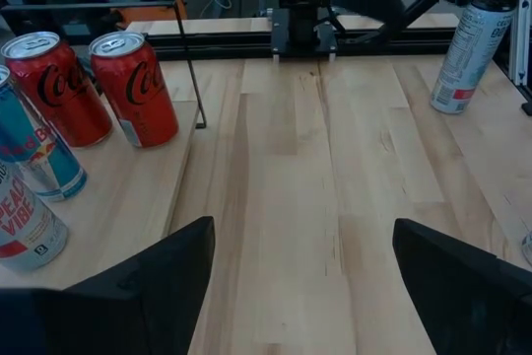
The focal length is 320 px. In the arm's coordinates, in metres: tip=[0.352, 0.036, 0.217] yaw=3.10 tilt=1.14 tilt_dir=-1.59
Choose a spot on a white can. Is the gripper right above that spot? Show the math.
White can: at (486, 20)
Spot straight below the gripper: below the picture
Offset right in the picture: about 0.238 m
Offset up in the picture: about 0.355 m
Picture right, in the arm's axes = (cos(yaw), sin(yaw)) = (cos(3.10), sin(3.10)) = (-0.999, 0.042)
Picture up, in the arm's axes = (-sin(yaw), cos(yaw)) = (-0.042, -0.999)
Move = offset right * picture right + offset up * picture up = 0.238 * (-0.999, 0.042) + 0.355 * (-0.042, -0.999) = (-0.253, -0.345) m
Target = tip + move = (0.352, 0.036) + (-0.253, -0.345) = (0.099, -0.309) m
Distance to move = sqrt((-0.253)^2 + (-0.345)^2) = 0.428 m
Lined up (within 0.02 m)? 0.428 >= 0.02, so no
